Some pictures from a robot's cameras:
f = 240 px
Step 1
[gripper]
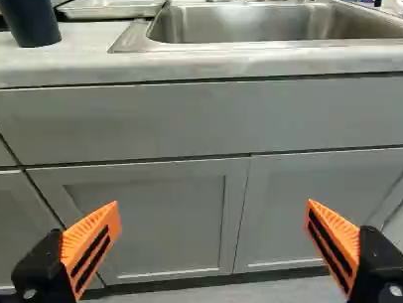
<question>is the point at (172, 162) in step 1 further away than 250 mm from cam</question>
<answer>yes</answer>
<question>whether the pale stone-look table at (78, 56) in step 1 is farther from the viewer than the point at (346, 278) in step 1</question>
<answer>yes</answer>
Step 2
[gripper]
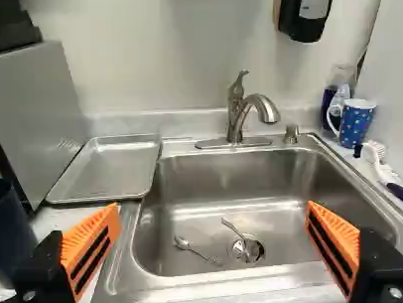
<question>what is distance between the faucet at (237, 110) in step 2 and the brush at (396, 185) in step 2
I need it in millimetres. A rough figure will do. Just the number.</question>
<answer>444</answer>
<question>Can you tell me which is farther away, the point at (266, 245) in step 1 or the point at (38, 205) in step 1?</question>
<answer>point at (266, 245) in step 1</answer>
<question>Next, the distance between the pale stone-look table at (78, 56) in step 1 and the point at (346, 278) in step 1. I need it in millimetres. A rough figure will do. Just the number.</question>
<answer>431</answer>
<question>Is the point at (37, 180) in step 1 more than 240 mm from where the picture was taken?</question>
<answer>yes</answer>
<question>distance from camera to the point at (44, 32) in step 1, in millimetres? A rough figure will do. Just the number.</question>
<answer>411</answer>
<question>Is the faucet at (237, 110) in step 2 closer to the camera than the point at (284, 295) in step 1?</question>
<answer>yes</answer>
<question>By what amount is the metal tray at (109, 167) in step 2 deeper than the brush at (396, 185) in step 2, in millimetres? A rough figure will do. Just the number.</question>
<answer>159</answer>
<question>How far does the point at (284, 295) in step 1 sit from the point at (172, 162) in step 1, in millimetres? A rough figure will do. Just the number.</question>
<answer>743</answer>
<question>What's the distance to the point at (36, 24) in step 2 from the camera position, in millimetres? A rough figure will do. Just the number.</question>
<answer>688</answer>
